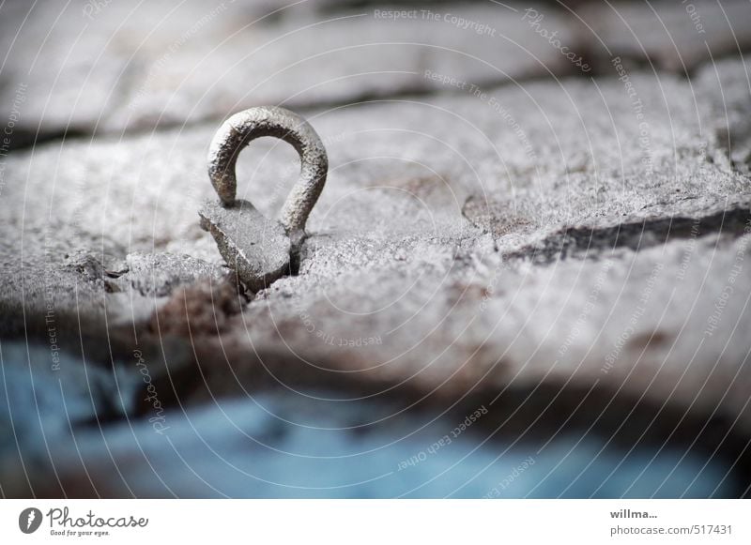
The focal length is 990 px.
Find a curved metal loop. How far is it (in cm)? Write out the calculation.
Pixel: (278, 129)
Edge pixels: (220, 127), (321, 189)
Apparent size = √((321 − 220)² + (189 − 127)²) = 119 px
True size ≈ 2.2 cm
Depth = focal length × true size / apparent size = 990 × 2.2 / 119 = 18.3 cm
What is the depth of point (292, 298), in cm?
17.7
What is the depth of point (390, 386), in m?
0.176
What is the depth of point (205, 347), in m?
0.175
